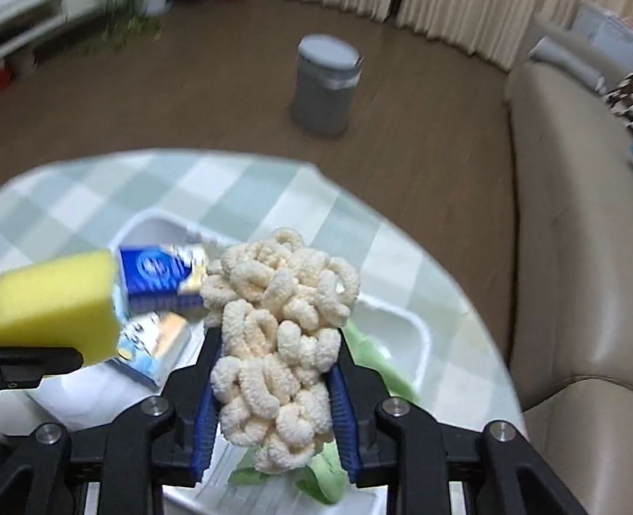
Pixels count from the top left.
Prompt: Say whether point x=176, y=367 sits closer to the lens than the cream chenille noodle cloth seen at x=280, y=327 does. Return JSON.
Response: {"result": false}

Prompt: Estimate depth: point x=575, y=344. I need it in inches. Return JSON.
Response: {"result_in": 20.1}

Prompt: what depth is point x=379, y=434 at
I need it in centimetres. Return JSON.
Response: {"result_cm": 7.6}

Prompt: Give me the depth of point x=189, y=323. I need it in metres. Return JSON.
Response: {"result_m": 0.273}

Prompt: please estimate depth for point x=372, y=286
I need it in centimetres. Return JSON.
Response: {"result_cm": 32.7}

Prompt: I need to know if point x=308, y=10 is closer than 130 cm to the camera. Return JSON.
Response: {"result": false}

